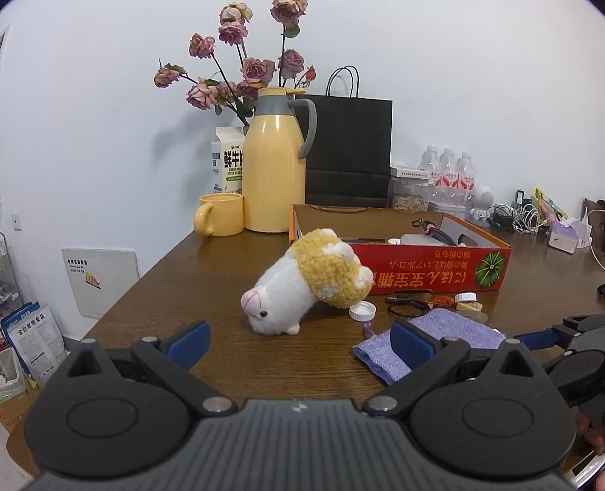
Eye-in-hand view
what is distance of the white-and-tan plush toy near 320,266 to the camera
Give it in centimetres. The depth is 24.3 centimetres.
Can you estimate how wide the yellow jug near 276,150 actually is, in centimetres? Best guess: 13.1 centimetres.
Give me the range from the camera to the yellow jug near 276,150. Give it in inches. Maybe 21.2 inches.
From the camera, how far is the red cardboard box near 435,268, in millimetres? About 337 millimetres.
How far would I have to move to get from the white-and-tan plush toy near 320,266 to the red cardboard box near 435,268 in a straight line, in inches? That's roughly 7.2 inches.
